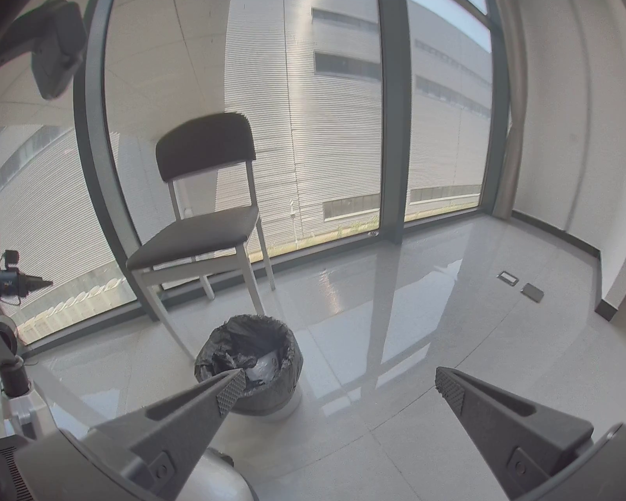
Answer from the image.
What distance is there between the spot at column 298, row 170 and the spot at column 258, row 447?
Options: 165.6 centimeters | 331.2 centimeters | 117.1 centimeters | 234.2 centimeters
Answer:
117.1 centimeters
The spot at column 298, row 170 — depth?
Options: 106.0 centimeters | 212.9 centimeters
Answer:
106.0 centimeters
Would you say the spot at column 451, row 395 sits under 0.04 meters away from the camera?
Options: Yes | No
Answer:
No
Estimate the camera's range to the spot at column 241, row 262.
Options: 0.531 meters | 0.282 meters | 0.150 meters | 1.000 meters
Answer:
0.531 meters
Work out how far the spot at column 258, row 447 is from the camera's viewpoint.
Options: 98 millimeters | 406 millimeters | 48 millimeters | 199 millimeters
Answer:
406 millimeters
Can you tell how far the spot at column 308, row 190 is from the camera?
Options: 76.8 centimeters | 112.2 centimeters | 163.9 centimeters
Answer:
112.2 centimeters
